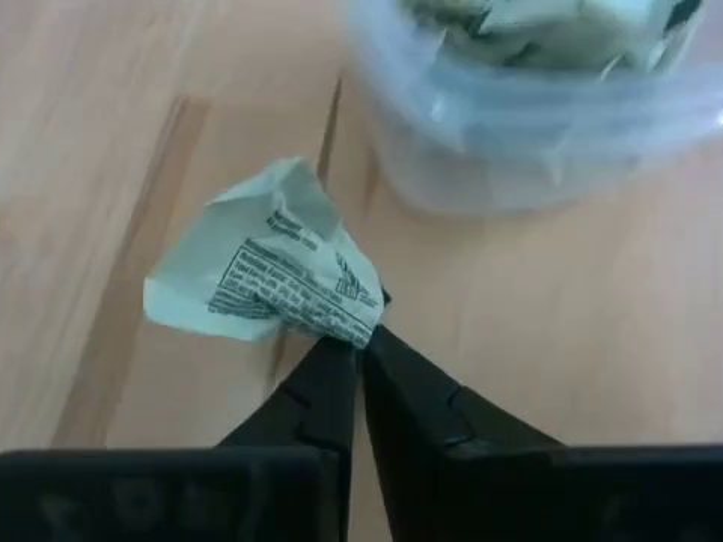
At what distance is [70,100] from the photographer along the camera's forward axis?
123 millimetres

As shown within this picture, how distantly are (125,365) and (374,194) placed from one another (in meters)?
0.069

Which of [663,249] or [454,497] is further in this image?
[663,249]

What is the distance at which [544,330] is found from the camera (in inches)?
4.34

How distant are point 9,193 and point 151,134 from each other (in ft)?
0.124

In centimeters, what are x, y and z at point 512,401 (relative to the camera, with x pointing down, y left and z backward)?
(2.7, -3.1, -10.5)

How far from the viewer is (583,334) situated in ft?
0.362

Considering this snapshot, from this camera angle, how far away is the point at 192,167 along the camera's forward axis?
0.119 meters

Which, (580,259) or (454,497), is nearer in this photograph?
(454,497)

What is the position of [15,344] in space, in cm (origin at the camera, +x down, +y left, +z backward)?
(1.6, 7.8, -10.3)

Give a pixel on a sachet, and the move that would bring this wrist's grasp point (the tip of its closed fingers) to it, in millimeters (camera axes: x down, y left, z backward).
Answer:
(264, 277), offset (-17, 21, 8)

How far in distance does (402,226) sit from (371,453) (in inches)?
2.00

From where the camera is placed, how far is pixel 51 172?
116 mm

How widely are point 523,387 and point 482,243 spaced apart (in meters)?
0.033

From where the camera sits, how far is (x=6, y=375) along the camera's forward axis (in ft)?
0.331

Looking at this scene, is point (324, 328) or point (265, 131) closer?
point (324, 328)

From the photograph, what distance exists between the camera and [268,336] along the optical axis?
106 millimetres

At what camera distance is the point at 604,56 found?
0.106 metres
